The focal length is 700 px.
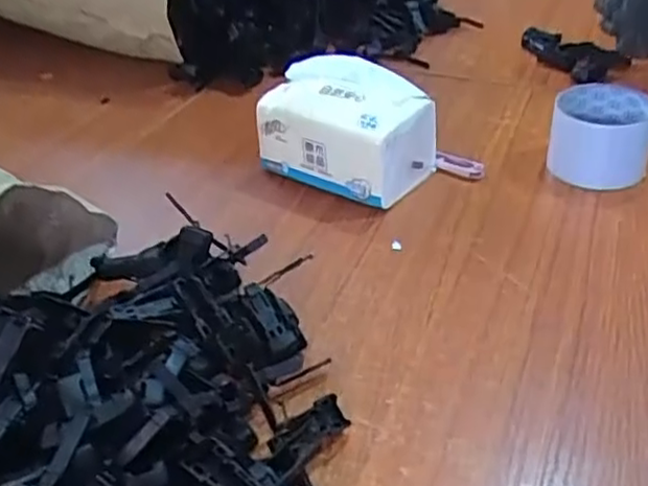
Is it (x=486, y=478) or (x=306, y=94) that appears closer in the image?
(x=486, y=478)

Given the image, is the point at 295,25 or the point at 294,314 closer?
the point at 294,314

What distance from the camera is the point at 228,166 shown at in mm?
656

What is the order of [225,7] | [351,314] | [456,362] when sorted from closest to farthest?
[456,362], [351,314], [225,7]

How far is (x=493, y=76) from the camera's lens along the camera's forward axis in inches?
30.46

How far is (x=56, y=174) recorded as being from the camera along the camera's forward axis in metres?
0.736

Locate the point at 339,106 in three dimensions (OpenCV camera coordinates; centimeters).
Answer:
(1.2, -11.0, 56.0)

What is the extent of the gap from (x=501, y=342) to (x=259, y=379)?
16.2 centimetres

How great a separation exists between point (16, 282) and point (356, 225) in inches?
10.07

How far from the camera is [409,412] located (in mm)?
406

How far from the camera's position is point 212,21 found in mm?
754

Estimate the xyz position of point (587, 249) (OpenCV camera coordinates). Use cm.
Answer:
(20.0, 0.5, 52.1)

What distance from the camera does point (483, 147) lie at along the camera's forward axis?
681 millimetres

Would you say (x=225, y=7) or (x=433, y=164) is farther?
(x=225, y=7)

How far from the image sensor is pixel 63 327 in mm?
410

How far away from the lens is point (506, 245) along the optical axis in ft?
1.743

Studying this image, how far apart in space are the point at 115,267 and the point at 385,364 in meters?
0.189

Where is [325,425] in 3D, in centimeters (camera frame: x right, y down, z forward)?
(0.1, 10.1, 38.8)

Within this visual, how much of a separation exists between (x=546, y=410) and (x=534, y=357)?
0.131 ft

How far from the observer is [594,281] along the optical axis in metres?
0.491

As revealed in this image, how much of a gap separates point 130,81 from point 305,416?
21.33 inches

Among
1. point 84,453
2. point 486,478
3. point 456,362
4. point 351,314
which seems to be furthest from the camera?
point 351,314

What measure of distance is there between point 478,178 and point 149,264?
0.292 m
